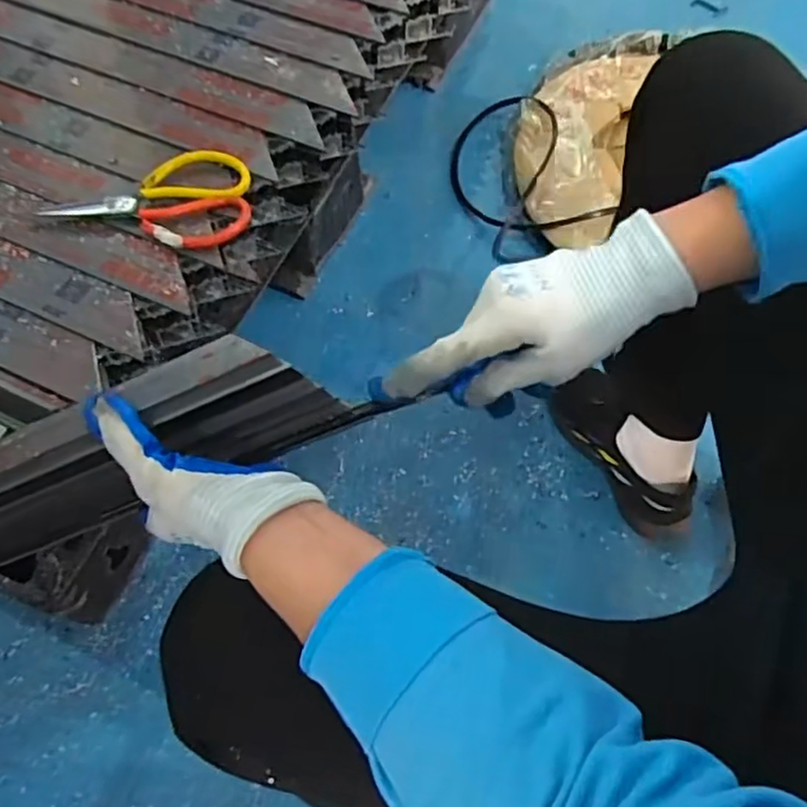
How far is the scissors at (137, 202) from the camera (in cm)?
64.7
